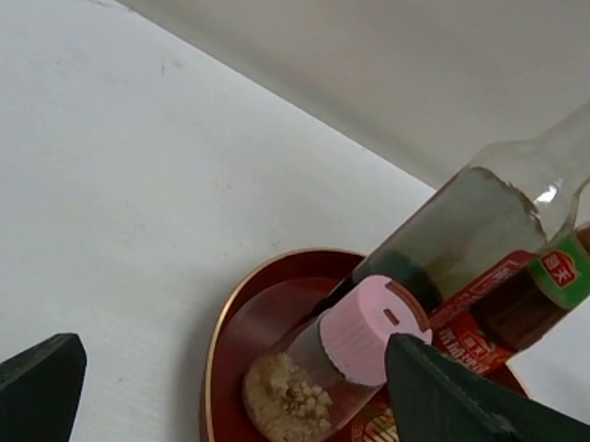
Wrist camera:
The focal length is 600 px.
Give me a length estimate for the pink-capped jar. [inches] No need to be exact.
roughly 4 inches
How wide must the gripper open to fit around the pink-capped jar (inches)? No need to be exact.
roughly 2 inches
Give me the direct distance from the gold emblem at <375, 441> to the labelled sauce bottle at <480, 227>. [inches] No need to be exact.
roughly 6 inches
